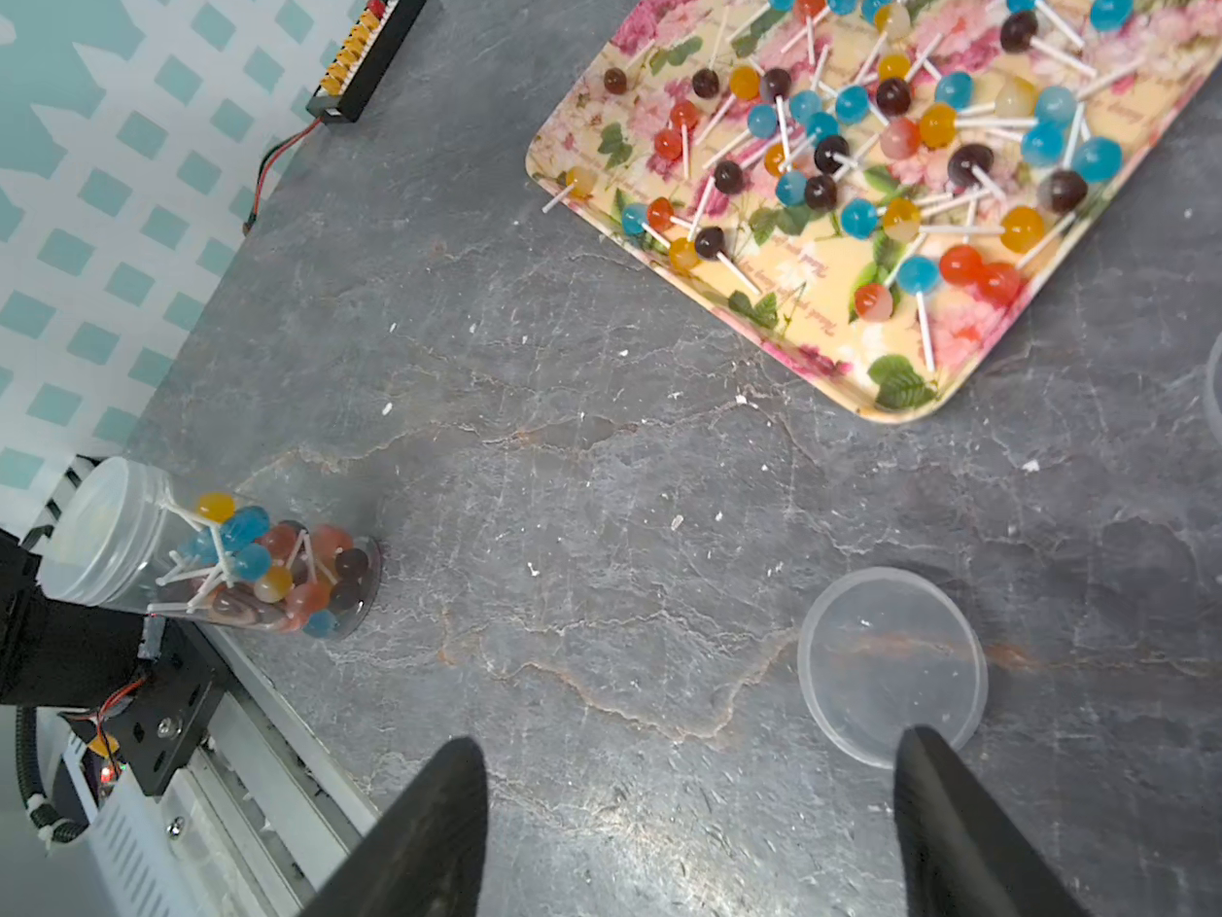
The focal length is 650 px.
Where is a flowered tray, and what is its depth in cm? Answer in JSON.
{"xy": [798, 254], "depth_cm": 28.3}
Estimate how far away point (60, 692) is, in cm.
36.8
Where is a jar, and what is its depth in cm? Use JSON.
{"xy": [169, 546], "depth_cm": 27.1}
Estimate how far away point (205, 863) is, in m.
0.326
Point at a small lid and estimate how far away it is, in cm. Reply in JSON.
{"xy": [889, 643], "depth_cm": 20.9}
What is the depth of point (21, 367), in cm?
57.7
